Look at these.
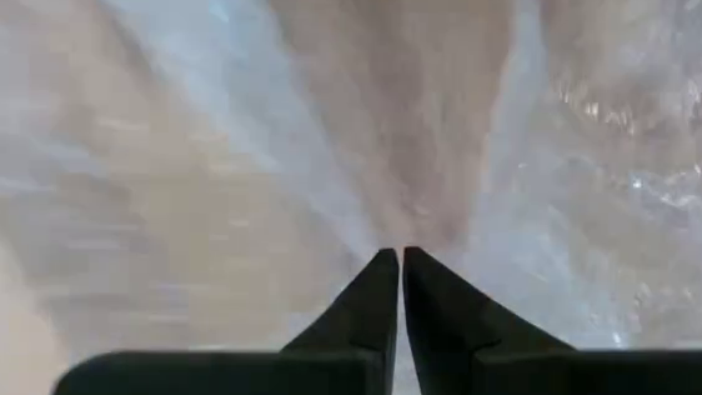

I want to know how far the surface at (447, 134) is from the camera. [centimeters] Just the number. 16.3
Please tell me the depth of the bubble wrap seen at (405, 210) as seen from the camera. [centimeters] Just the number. 16.4
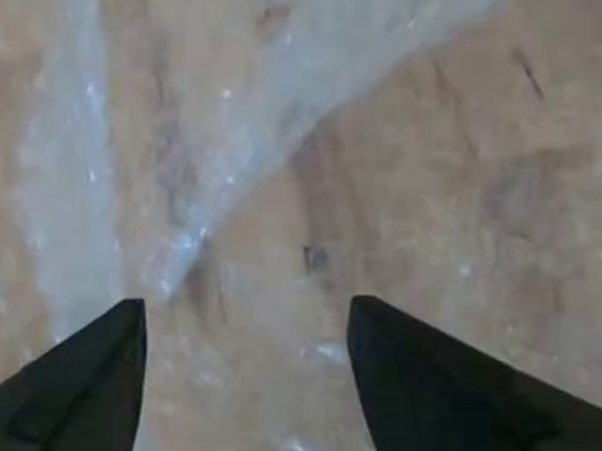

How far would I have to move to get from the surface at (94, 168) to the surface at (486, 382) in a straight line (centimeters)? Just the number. 10.9
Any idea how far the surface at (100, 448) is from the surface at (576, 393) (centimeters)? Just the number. 12.1
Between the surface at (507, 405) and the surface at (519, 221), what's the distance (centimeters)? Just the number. 9.2
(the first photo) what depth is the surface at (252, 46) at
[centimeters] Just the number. 15.0
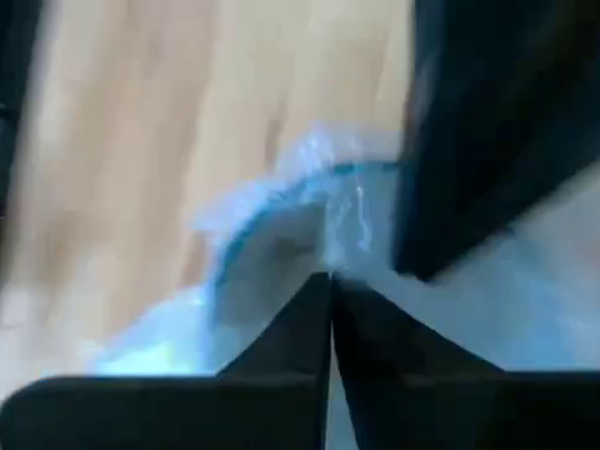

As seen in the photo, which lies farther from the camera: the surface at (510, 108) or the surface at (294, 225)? surface at (294, 225)
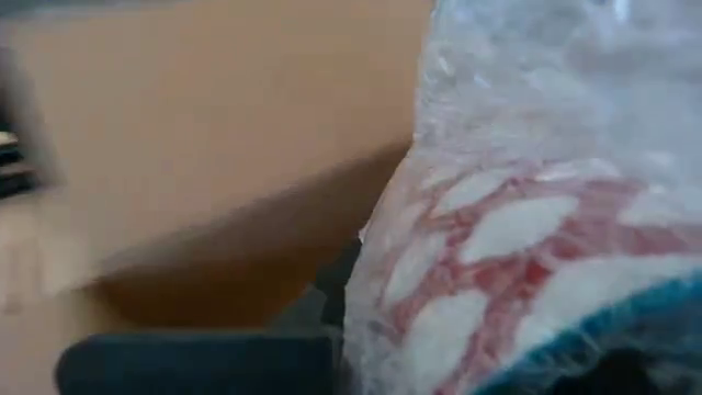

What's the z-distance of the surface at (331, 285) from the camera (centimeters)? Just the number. 7.4
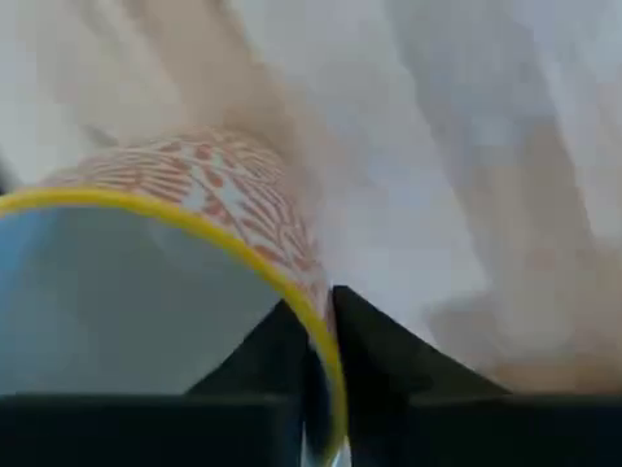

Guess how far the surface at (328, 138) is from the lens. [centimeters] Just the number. 18.5
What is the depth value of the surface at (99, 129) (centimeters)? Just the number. 19.5
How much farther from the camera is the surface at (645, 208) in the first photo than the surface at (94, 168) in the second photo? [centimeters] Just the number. 3.1
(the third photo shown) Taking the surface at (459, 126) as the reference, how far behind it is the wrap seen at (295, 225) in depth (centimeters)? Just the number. 13.2
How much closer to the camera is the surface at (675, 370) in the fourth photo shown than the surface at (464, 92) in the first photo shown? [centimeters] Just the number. 12.6
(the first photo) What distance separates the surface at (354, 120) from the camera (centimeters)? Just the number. 15.8
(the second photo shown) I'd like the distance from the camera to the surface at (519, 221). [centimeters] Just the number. 15.4
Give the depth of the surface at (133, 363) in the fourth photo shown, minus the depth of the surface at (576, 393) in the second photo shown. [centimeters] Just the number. -11.4
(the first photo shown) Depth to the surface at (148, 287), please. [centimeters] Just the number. 15.8
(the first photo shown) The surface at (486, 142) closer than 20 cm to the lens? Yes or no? Yes.
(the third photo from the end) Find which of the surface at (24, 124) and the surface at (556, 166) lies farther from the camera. surface at (24, 124)
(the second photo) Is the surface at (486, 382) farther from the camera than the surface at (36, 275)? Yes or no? No.
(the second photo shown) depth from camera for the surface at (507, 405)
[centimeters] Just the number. 7.0
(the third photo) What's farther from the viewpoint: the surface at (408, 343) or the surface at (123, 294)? surface at (123, 294)
